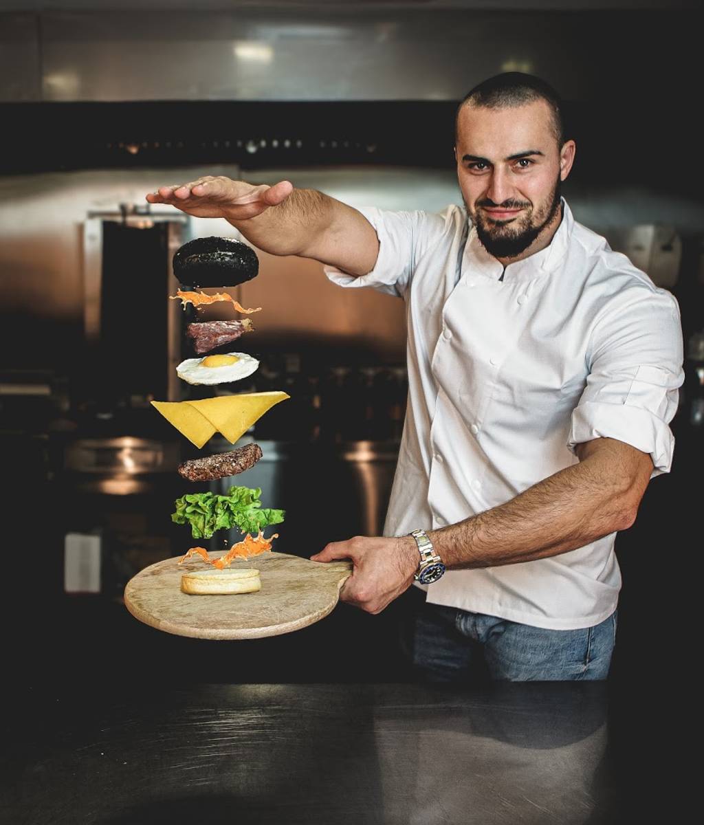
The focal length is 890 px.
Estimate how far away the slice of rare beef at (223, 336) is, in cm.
149.0
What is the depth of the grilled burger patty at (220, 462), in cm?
157.3
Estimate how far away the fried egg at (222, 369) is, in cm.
152.1
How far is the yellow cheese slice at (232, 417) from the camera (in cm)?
153.8
